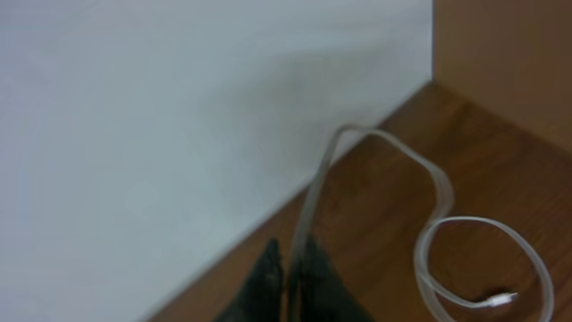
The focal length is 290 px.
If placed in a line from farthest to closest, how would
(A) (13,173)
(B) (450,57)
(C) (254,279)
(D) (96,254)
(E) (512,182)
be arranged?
(B) (450,57) > (E) (512,182) > (D) (96,254) > (A) (13,173) > (C) (254,279)

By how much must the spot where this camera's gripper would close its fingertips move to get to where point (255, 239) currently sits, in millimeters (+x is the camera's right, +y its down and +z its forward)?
(-41, 81, 330)

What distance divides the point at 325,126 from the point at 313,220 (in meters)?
0.131

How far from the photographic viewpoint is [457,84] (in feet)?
1.322

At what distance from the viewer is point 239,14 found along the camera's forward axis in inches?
9.52

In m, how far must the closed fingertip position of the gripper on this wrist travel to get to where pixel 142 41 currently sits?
0.203

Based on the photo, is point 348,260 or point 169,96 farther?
point 348,260

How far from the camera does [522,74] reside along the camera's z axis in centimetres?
31.0

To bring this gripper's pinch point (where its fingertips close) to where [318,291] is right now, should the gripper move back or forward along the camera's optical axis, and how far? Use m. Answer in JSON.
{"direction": "back", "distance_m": 0.029}

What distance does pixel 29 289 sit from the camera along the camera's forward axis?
28.6 cm

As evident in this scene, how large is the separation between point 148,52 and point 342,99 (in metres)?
0.234

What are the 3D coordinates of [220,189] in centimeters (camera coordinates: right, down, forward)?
(-7.6, 3.5, 34.9)

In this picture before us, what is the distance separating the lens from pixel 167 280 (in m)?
0.397

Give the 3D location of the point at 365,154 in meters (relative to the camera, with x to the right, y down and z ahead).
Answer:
(0.120, -0.008, 0.425)

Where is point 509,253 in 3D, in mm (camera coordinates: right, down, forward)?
(238, 98, 302)

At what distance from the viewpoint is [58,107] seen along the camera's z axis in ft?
0.697

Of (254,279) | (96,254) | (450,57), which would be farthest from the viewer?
(450,57)

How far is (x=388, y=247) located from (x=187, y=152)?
0.846 feet

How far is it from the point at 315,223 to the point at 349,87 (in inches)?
7.34

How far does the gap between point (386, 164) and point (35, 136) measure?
0.381m

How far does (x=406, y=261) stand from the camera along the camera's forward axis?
0.335 meters

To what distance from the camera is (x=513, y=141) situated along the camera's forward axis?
35.4cm

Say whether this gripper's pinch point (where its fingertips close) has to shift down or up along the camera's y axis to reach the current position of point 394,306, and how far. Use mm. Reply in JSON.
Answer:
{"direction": "down", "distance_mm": 127}

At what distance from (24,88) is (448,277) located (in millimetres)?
414

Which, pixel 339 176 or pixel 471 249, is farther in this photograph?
pixel 339 176

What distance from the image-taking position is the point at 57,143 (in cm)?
22.6
